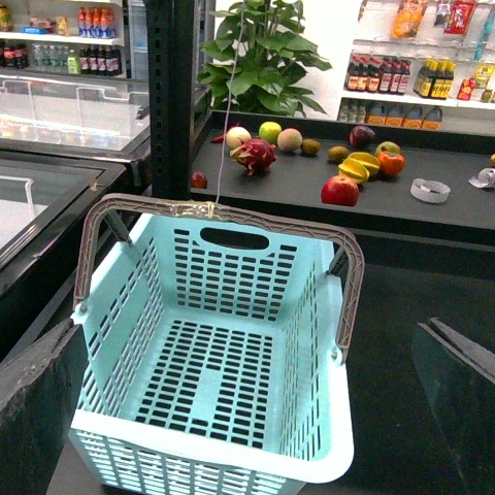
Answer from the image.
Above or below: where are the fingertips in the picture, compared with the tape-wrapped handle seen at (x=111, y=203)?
below
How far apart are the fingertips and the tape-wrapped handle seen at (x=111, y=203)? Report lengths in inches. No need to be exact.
roughly 14 inches
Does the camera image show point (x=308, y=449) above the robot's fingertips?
no
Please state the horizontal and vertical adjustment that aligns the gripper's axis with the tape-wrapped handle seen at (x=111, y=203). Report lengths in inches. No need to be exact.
4 inches to the left; 4 inches down
